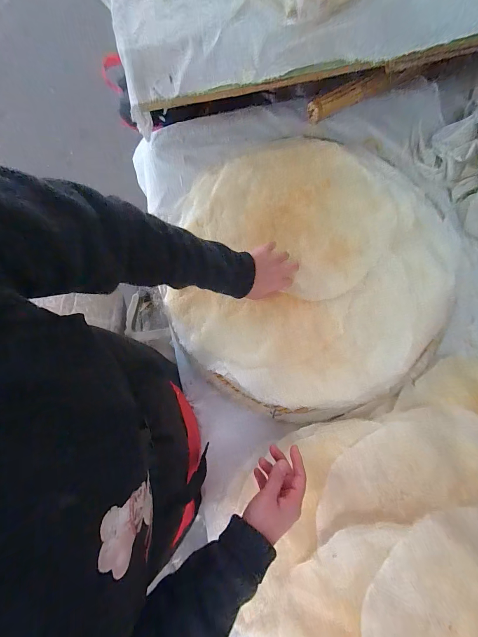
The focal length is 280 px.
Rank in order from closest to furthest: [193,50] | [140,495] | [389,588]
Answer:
1. [140,495]
2. [389,588]
3. [193,50]

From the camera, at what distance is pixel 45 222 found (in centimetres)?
22.7

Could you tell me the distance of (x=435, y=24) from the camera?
1.643 ft

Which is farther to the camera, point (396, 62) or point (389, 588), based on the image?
point (396, 62)

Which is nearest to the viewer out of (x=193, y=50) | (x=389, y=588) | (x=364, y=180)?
(x=389, y=588)

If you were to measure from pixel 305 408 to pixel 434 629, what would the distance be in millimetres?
333

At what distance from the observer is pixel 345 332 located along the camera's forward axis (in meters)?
0.52

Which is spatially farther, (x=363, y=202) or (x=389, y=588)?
(x=363, y=202)

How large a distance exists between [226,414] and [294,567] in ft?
0.84

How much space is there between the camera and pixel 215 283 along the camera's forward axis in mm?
415

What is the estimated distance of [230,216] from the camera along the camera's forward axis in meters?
0.58

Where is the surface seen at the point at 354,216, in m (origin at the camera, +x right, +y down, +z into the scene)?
(0.228, -0.201, 0.563)

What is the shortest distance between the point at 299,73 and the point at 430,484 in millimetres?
734

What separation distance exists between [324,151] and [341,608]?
0.81 meters

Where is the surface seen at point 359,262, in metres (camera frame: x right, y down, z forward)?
(0.228, -0.105, 0.537)

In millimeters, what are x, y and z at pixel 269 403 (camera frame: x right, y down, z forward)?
(56, 157, 523)

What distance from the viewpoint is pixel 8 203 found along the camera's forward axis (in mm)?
200

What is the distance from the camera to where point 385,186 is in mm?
574

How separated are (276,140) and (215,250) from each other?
402 millimetres

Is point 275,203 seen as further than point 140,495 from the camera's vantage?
Yes

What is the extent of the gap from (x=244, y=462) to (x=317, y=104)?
770 millimetres

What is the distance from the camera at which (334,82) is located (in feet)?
2.02

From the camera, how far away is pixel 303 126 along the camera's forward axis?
2.160 feet
